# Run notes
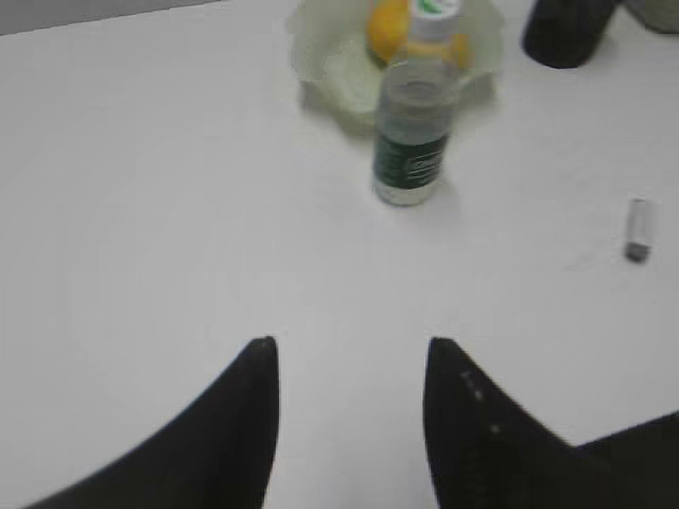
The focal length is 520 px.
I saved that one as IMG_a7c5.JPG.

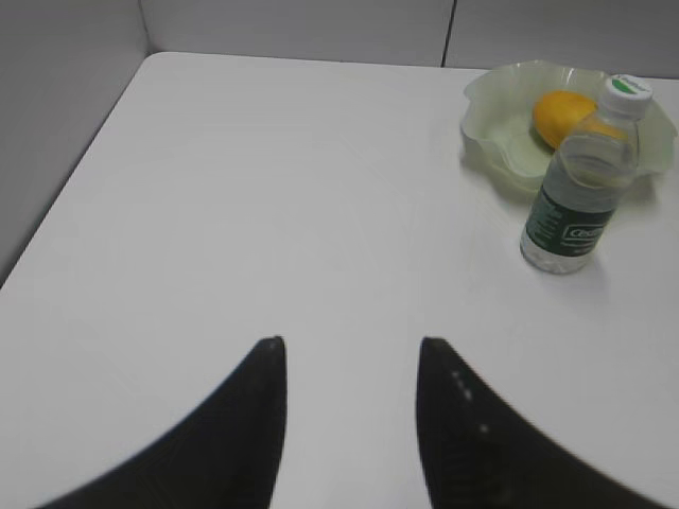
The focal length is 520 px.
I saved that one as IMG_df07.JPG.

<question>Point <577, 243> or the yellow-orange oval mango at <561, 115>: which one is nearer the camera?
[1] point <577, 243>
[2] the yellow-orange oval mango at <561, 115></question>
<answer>1</answer>
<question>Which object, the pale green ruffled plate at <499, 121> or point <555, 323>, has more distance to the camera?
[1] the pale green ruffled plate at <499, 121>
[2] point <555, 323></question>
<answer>1</answer>
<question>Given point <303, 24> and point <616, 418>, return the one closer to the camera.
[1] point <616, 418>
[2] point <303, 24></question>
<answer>1</answer>
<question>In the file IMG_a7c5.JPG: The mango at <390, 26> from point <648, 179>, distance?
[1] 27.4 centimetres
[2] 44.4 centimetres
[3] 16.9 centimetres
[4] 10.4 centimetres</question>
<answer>1</answer>
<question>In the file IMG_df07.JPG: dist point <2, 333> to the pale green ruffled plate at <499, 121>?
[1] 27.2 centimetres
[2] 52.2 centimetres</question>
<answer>2</answer>
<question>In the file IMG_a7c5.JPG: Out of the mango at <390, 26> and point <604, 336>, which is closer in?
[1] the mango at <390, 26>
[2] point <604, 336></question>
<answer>2</answer>
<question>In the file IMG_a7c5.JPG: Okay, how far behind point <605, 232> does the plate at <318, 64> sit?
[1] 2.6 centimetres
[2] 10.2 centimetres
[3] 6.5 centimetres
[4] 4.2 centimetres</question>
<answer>2</answer>
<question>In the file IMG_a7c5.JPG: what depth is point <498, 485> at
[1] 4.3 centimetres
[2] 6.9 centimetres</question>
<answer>2</answer>
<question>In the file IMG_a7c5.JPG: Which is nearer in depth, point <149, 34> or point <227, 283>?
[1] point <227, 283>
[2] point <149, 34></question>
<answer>1</answer>
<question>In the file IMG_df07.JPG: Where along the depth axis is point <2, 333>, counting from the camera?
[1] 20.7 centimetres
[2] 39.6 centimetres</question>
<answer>2</answer>
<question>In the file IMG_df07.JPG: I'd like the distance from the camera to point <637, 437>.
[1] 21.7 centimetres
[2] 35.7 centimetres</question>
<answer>2</answer>
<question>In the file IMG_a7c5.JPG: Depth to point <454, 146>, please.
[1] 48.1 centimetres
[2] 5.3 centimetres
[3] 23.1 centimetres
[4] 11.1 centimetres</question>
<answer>1</answer>
